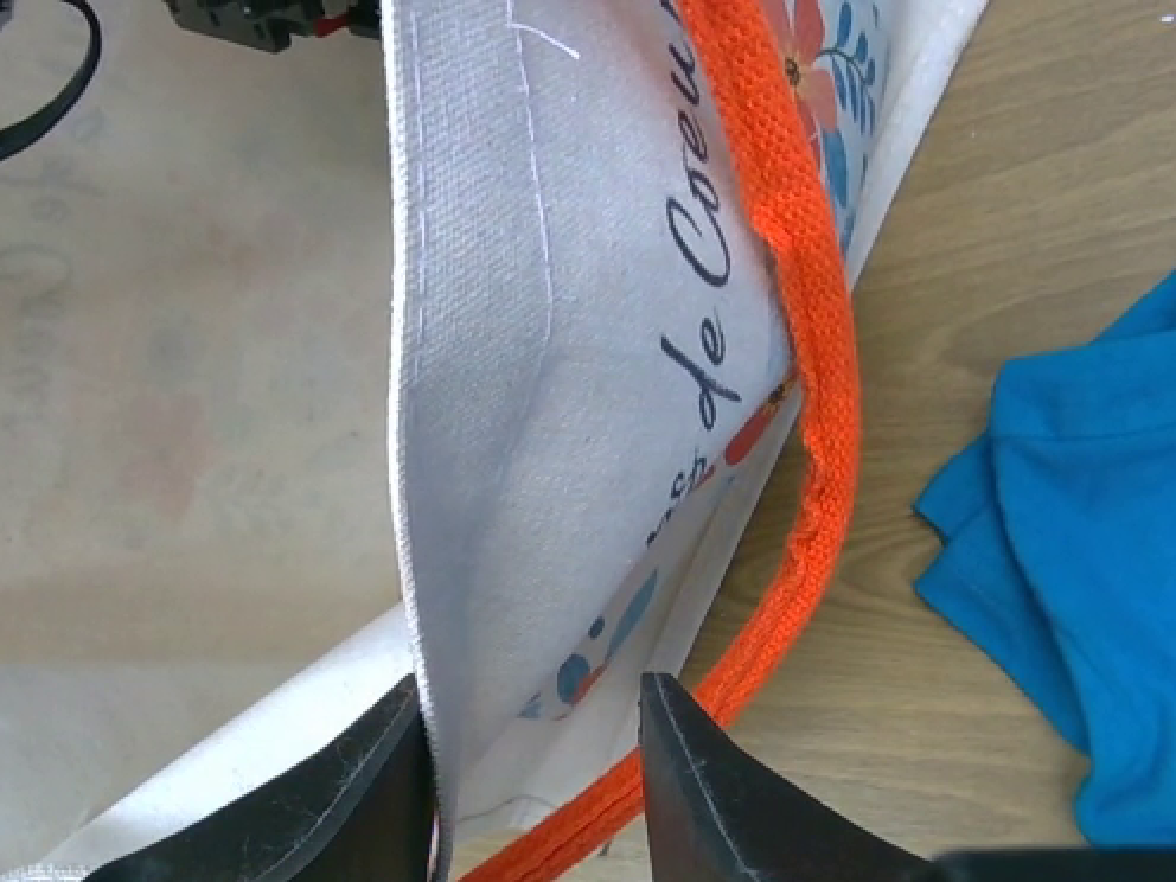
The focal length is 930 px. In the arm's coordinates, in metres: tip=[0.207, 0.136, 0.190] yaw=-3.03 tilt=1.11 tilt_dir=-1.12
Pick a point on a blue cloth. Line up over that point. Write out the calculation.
Blue cloth: pixel (1129, 520)
Spot straight below the gripper: (537, 697)
Offset right in the image: about 0.078 m
Offset up in the image: about 0.047 m
Image right, in the arm's axes = (cos(yaw), sin(yaw)) = (cos(-3.03), sin(-3.03)) = (-0.994, -0.111)
Image up, in the arm's axes = (-sin(yaw), cos(yaw)) = (0.111, -0.994)
Move = offset right * image right + offset up * image up = 0.078 * (-0.994, -0.111) + 0.047 * (0.111, -0.994) = (-0.072, -0.055) m
Goal = tip + move = (0.207, 0.136) + (-0.072, -0.055) = (0.135, 0.081) m
Length of the move = sqrt((-0.072)^2 + (-0.055)^2) = 0.091 m
Lined up already (within 0.02 m)? 0.091 >= 0.02, so no
